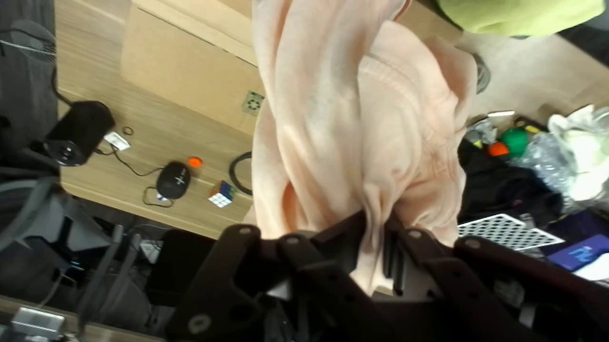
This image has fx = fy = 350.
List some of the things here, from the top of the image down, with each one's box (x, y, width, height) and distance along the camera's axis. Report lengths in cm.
- cardboard box: [121, 0, 340, 134]; 58.1 cm
- black cylindrical speaker: [43, 101, 72, 65]; 91.5 cm
- green ball: [500, 128, 28, 30]; 94.2 cm
- clear plastic bag: [510, 133, 72, 80]; 93.0 cm
- orange bottle cap: [188, 157, 15, 11]; 114.3 cm
- rubik's cube: [208, 180, 27, 28]; 117.5 cm
- white perforated plastic tray: [458, 214, 106, 37]; 103.6 cm

